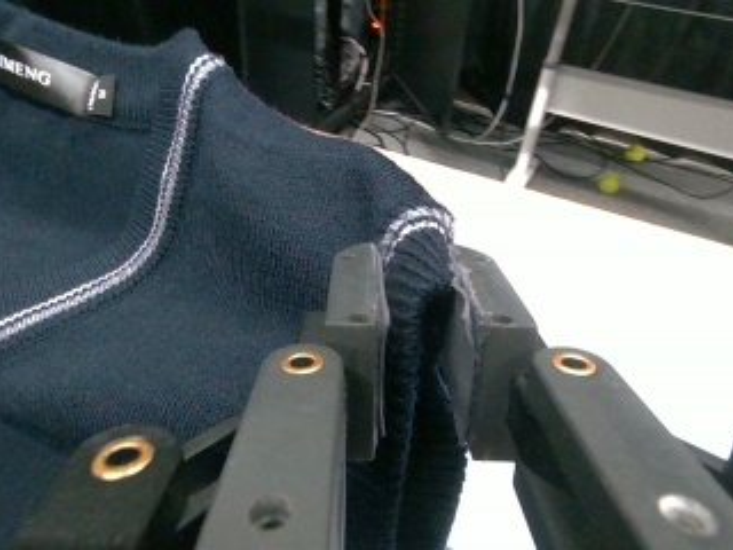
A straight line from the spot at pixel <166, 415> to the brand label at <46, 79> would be 147 millimetres long.
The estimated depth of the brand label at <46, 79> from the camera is 192 millimetres.
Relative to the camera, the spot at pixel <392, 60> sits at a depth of 1864 millimetres.
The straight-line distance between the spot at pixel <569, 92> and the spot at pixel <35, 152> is 1542 millimetres.
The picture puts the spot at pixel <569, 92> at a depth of 1461 millimetres.
